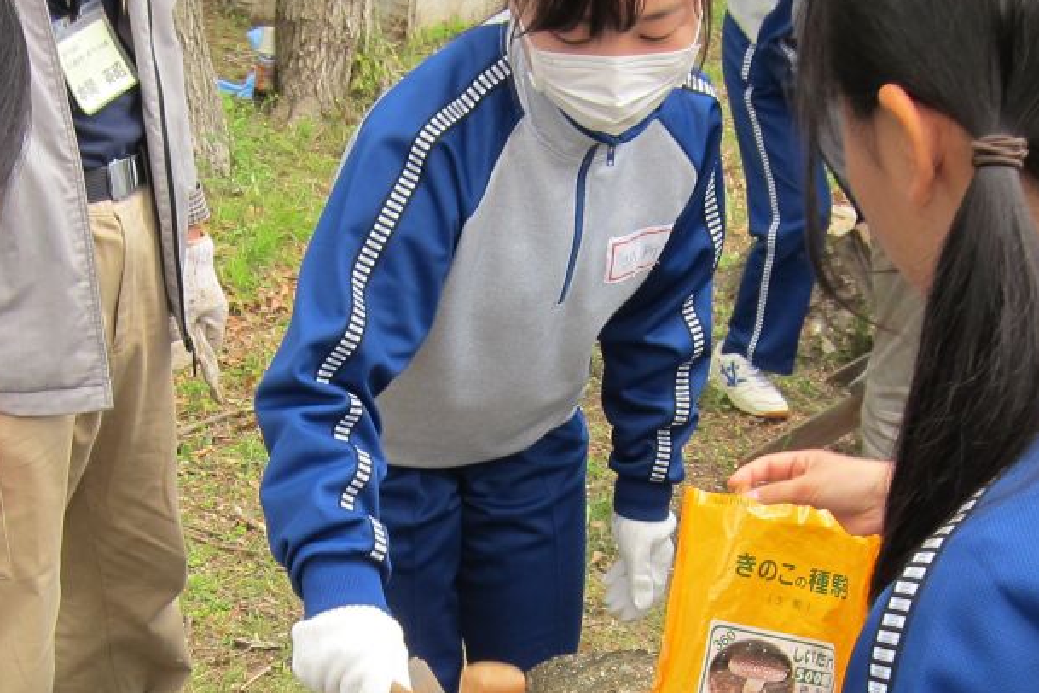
From the camera's viewpoint, the farther of the mushroom spawn package and the white face mask is the white face mask.
